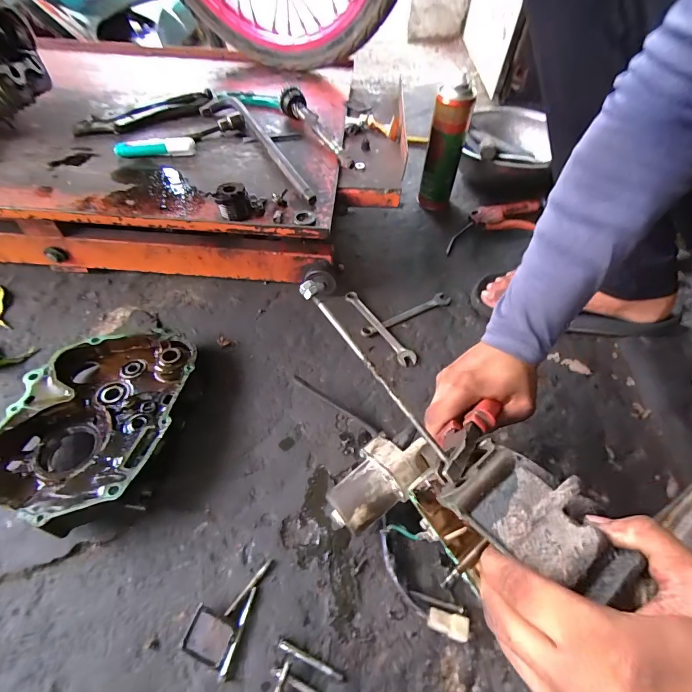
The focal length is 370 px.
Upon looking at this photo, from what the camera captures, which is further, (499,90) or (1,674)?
(499,90)

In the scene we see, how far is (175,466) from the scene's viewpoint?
413mm

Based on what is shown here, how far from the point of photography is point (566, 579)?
0.603 feet

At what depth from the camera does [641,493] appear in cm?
42.0

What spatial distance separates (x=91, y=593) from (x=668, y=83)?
0.633 m

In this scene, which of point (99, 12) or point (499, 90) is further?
point (99, 12)

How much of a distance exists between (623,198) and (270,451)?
0.421m

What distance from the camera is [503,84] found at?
99.4cm

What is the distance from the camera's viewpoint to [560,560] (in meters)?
0.191

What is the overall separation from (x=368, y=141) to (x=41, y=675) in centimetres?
71.7

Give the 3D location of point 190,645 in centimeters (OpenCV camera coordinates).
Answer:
(-14.1, 27.2, 33.2)

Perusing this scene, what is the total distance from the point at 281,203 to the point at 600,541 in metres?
0.435

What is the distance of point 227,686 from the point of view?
318 millimetres

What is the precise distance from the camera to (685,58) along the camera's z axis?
233 millimetres

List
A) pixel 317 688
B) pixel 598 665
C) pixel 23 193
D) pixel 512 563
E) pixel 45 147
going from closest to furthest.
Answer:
pixel 598 665
pixel 512 563
pixel 317 688
pixel 23 193
pixel 45 147

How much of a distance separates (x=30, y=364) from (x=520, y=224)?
0.821m

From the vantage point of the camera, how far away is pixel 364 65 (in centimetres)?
128.9

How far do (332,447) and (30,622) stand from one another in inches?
12.79

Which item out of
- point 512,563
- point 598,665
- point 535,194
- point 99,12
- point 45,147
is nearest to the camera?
point 598,665

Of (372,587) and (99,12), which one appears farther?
(99,12)

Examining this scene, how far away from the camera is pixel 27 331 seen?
1.748 feet

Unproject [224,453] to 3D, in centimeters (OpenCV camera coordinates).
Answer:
(-14.5, 12.8, 43.6)

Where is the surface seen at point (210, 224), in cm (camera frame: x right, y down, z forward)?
(-15.3, -13.7, 41.3)
